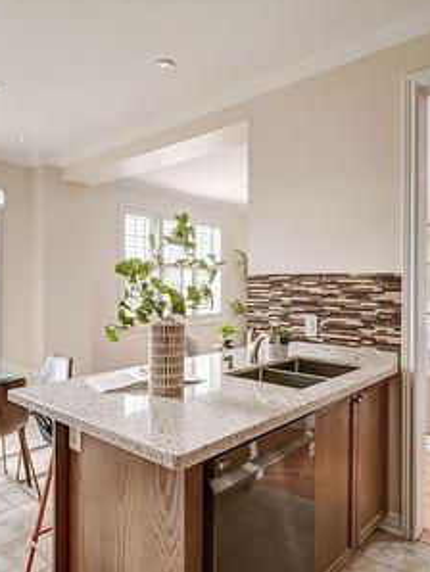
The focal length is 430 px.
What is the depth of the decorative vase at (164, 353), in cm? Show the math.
Edge pixels: (166, 319), (166, 397)
Physical span ≈ 30.8 cm
Span in pixels = 397 - 319 = 78 px
Distance = focal length × physical span / span in pixels = 430 × 30.8 / 78 = 169.8 cm
